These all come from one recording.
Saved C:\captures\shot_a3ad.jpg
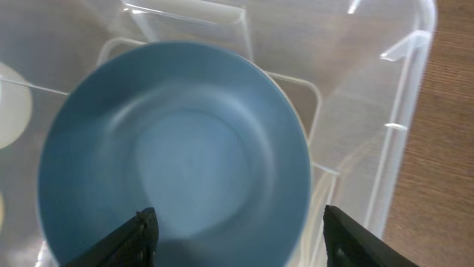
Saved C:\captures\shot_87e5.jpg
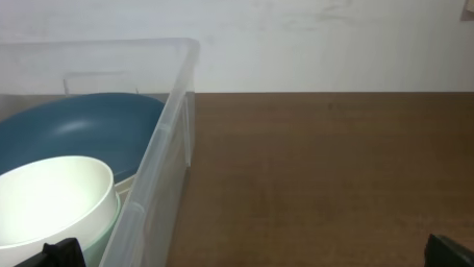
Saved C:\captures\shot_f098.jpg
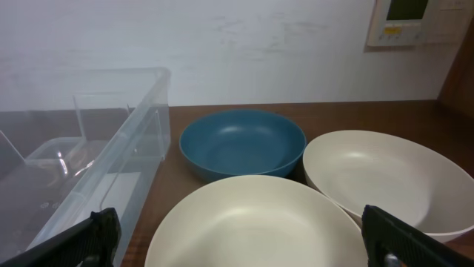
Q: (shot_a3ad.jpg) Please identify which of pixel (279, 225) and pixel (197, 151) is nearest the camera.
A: Pixel (279, 225)
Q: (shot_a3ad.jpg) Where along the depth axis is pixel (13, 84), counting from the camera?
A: 11.3 in
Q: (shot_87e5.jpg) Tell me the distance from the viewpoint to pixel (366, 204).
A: 14.0 in
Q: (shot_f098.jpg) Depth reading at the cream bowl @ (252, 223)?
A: 11.3 in
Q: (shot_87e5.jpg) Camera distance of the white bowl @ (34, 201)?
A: 8.2 in
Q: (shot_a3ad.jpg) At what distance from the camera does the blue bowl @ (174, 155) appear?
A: 8.6 in
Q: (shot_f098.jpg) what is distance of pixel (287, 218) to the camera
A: 11.2 in
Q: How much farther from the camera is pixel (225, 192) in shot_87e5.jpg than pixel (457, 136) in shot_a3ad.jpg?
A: 6.2 in
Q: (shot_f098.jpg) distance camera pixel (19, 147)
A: 15.1 in
